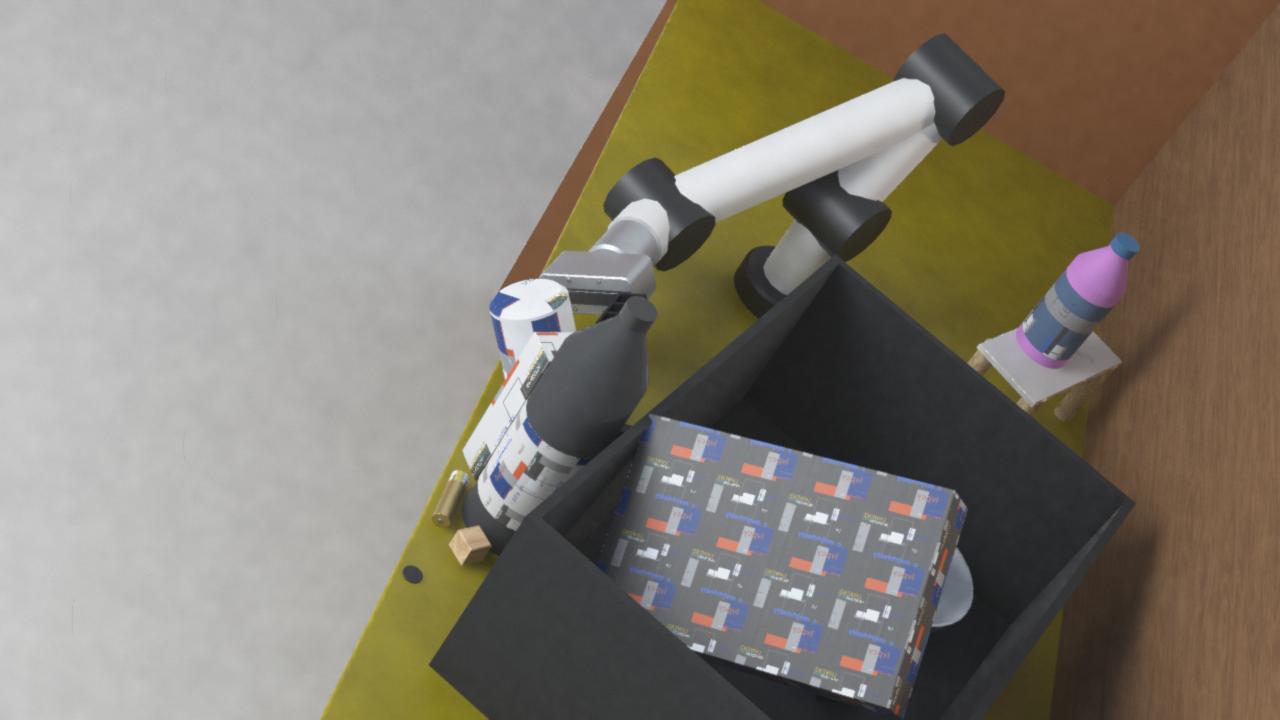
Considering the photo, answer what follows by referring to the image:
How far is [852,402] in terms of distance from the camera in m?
2.307

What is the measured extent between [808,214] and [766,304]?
0.124m

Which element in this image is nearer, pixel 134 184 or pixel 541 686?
pixel 541 686

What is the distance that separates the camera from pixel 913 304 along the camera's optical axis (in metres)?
2.655

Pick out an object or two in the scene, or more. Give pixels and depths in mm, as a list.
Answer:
- bottle [564, 421]: 1939 mm

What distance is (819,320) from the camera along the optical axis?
2.286m

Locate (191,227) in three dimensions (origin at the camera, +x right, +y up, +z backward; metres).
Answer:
(-0.666, 0.197, -3.196)

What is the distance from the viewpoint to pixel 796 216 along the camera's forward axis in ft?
8.000

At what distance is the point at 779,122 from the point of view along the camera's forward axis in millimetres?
2800

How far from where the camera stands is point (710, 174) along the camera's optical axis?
7.678 feet

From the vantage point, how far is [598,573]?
178.4cm

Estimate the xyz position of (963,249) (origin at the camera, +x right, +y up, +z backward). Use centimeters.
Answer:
(41.9, 14.3, -279.1)

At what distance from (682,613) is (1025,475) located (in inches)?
20.52

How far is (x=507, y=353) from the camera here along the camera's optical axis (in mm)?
2102

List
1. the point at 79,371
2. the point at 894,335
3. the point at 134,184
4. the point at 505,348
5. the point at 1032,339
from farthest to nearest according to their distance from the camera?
1. the point at 134,184
2. the point at 79,371
3. the point at 1032,339
4. the point at 894,335
5. the point at 505,348

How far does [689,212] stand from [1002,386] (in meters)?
0.529

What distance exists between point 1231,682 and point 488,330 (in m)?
1.665

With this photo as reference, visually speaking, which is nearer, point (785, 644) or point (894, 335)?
point (785, 644)
